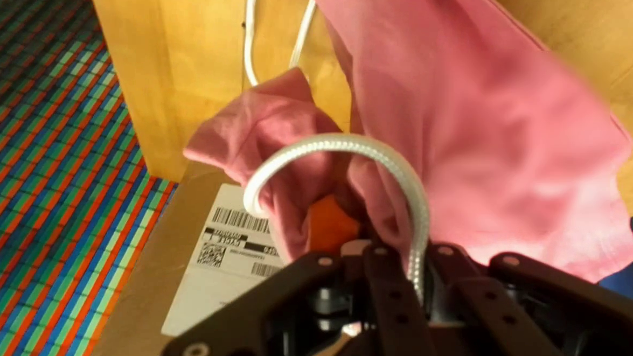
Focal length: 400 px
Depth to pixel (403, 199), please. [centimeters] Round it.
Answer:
The depth is 13 centimeters.
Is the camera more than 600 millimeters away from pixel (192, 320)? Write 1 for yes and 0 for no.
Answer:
0
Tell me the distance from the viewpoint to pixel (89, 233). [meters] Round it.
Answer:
It's 0.78 meters away.
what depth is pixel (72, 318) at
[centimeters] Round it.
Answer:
Somewhere near 71 centimeters.
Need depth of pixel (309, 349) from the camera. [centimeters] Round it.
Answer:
About 11 centimeters from the camera.
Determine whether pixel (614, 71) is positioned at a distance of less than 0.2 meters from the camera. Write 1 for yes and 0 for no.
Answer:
0
